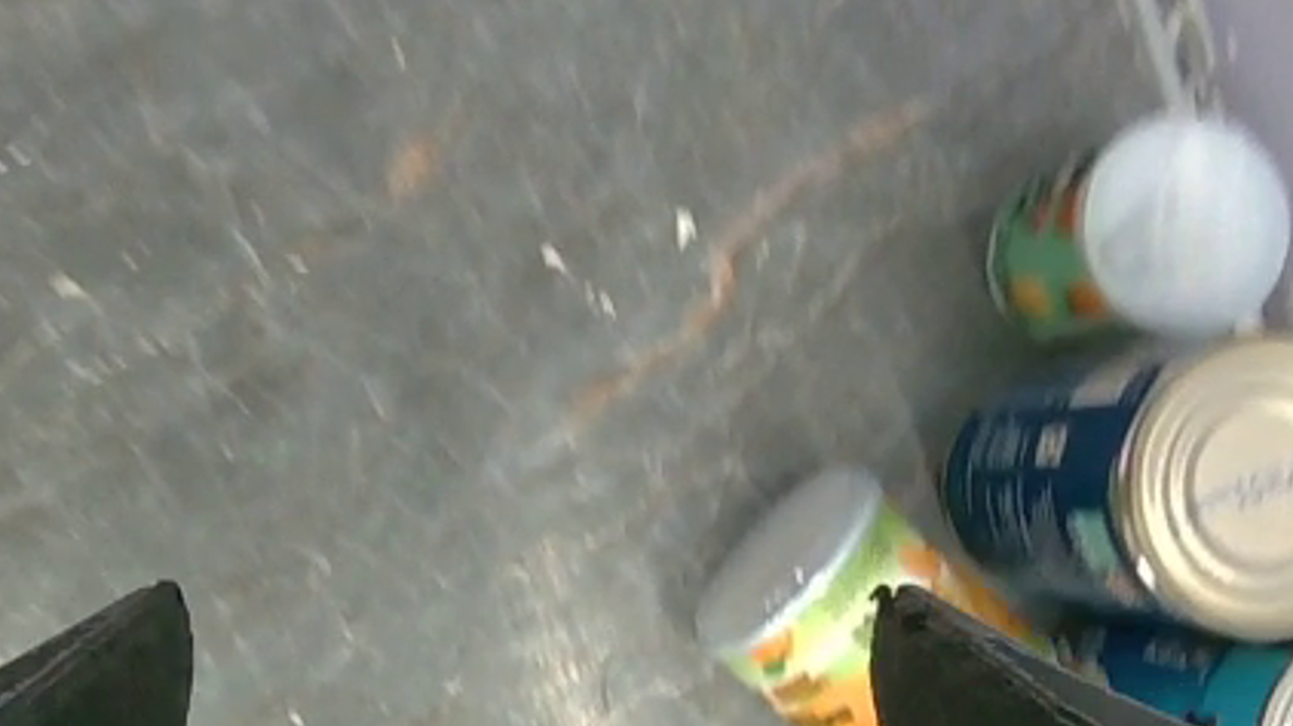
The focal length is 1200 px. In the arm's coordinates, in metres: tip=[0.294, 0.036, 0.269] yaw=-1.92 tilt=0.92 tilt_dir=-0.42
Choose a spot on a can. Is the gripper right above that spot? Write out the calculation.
Can: at (1211, 488)
Spot straight below the gripper: (460, 567)
Offset right in the image ≈ 0.199 m
Offset up in the image ≈ 0.023 m
Image right, in the arm's axes = (cos(yaw), sin(yaw)) = (cos(-1.92), sin(-1.92)) = (-0.342, -0.940)
Image up, in the arm's axes = (-sin(yaw), cos(yaw)) = (0.940, -0.342)
Move = offset right × image right + offset up × image up = 0.199 × (-0.342, -0.940) + 0.023 × (0.940, -0.342) = (-0.046, -0.195) m
Target = tip + move = (0.294, 0.036) + (-0.046, -0.195) = (0.248, -0.159) m
Length of the move = √((-0.046)² + (-0.195)²) = 0.200 m
Lined up (within 0.02 m)? 0.200 ≥ 0.02, so no
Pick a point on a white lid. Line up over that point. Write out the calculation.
White lid: at (1187, 228)
Spot straight below the gripper: (460, 567)
Offset right in the image ≈ 0.220 m
Offset up in the image ≈ 0.104 m
Image right, in the arm's axes = (cos(yaw), sin(yaw)) = (cos(-1.92), sin(-1.92)) = (-0.342, -0.940)
Image up, in the arm's axes = (-sin(yaw), cos(yaw)) = (0.940, -0.342)
Move = offset right × image right + offset up × image up = 0.220 × (-0.342, -0.940) + 0.104 × (0.940, -0.342) = (0.023, -0.242) m
Target = tip + move = (0.294, 0.036) + (0.023, -0.242) = (0.317, -0.206) m
Length of the move = √(0.023² + (-0.242)²) = 0.243 m
Lined up before the move (within 0.02 m)? 0.243 ≥ 0.02, so no
